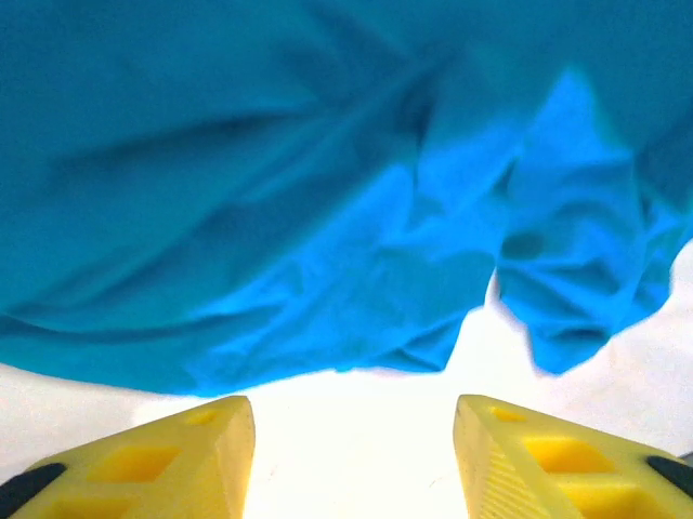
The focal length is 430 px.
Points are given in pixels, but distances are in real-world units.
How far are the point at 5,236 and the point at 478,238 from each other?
0.631 ft

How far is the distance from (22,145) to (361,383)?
18.4 cm

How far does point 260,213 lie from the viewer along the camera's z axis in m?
0.158

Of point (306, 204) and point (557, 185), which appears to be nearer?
point (306, 204)

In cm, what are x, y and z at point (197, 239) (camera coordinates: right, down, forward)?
(-5.5, -0.7, 15.6)

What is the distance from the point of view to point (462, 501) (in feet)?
0.922

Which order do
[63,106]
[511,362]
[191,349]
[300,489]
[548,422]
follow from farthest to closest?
[511,362]
[300,489]
[191,349]
[63,106]
[548,422]

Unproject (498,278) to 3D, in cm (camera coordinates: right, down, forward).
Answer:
(9.2, 1.2, 25.8)

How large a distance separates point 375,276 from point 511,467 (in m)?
0.138

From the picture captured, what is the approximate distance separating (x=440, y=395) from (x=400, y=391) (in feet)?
0.096

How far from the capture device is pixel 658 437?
36.0cm

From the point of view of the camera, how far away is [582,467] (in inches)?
2.75

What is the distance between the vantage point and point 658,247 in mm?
279

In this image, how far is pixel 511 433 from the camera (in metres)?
0.071

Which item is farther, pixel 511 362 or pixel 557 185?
pixel 511 362

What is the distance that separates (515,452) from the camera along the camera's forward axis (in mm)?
66

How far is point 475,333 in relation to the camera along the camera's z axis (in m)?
0.262

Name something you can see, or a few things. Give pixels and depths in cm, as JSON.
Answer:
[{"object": "teal cloth", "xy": [271, 195], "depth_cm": 15.8}]
